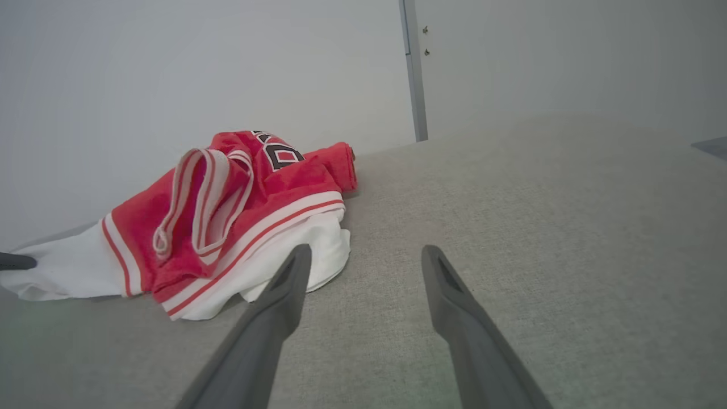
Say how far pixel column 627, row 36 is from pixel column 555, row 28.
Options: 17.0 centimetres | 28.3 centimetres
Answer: 17.0 centimetres
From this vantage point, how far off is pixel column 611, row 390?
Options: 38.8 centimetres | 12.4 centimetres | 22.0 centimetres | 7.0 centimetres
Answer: 12.4 centimetres
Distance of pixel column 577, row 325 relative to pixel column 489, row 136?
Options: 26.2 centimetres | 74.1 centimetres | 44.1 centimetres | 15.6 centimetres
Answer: 26.2 centimetres
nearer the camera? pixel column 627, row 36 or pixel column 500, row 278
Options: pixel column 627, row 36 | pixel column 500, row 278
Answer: pixel column 500, row 278
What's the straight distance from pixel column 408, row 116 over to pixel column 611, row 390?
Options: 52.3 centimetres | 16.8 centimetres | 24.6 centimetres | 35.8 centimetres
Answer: 52.3 centimetres
